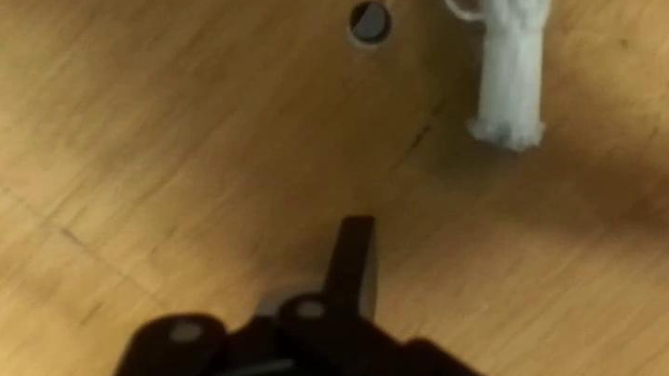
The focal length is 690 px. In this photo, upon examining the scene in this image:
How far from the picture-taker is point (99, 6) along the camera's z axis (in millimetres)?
149

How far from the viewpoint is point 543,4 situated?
0.14 metres

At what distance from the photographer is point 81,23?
0.15m

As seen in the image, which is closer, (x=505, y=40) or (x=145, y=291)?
(x=505, y=40)

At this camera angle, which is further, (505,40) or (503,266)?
(503,266)

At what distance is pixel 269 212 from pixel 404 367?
76 millimetres

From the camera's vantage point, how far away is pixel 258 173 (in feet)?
0.52

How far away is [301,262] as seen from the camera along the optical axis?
0.17m

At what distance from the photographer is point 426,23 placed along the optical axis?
14.8 centimetres

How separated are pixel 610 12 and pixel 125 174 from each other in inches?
4.46

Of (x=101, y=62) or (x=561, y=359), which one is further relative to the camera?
(x=561, y=359)

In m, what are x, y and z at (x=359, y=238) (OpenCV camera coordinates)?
(0.005, 0.010, 0.143)

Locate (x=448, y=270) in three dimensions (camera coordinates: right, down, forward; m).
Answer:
(0.028, 0.020, 0.166)

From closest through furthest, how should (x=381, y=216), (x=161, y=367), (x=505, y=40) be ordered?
(x=161, y=367), (x=505, y=40), (x=381, y=216)

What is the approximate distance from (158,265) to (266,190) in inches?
1.21

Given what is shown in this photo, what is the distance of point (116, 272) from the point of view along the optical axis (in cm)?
16.7

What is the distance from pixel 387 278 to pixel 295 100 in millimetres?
48

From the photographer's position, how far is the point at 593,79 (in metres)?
0.15

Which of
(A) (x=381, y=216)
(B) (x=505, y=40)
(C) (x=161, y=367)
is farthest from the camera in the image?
(A) (x=381, y=216)

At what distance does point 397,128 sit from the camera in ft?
0.51

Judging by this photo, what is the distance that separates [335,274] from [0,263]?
82mm

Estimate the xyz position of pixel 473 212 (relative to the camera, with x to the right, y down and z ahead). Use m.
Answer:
(0.033, 0.006, 0.161)

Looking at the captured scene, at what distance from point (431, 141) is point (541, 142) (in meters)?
0.03
